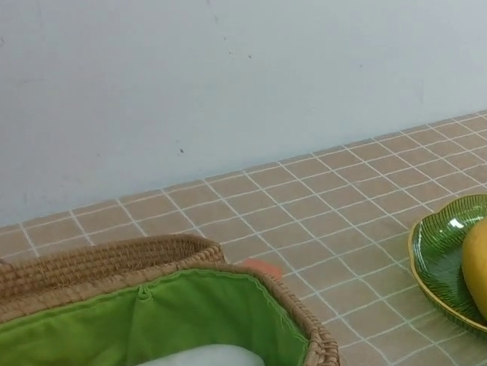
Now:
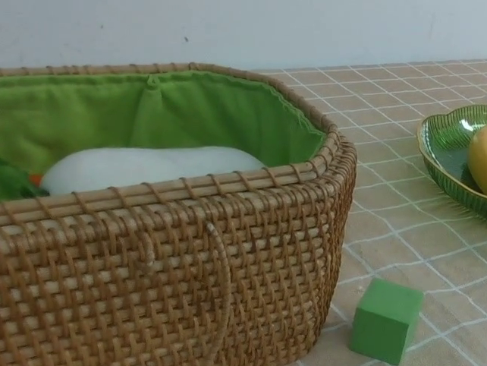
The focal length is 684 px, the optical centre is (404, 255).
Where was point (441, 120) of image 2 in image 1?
[431, 222]
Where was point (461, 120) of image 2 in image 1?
[451, 219]
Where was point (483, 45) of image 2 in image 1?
[476, 101]
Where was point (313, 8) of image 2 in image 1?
[303, 103]
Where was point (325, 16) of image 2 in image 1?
[315, 108]
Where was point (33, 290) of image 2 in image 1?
out of view
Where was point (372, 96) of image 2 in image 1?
[367, 182]
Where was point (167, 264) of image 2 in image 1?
out of view
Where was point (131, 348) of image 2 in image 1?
out of view
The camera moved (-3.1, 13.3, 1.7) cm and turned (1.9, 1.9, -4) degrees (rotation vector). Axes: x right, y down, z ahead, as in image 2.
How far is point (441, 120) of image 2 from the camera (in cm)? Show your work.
Same point in image 1: (431, 222)
Lens distortion: small
Corrected for the turn = (431, 222) rotated by (-1.9, -1.9, 4) degrees = (410, 246)
Shift in y = 246 − 120 = 126 px
Pixels from centre = 246 − 255 = -9 px
Depth = (focal length × move down − pixels from centre × move ahead) / shift = (684 × 13.3 − (-9) × 1.7) / 126 = (9097.2 − (-15.3)) / 126 = 9112.5 / 126 = 72.3 cm
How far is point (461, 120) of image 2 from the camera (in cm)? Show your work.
Same point in image 1: (451, 219)
Lens distortion: small
Corrected for the turn = (451, 219) rotated by (-1.9, -1.9, 4) degrees = (430, 244)
Shift in y = 244 − 120 = 124 px
Pixels from centre = 244 − 255 = -11 px
Depth = (focal length × move down − pixels from centre × move ahead) / shift = (684 × 13.3 − (-11) × 1.7) / 124 = (9097.2 − (-18.7)) / 124 = 9115.9 / 124 = 73.5 cm
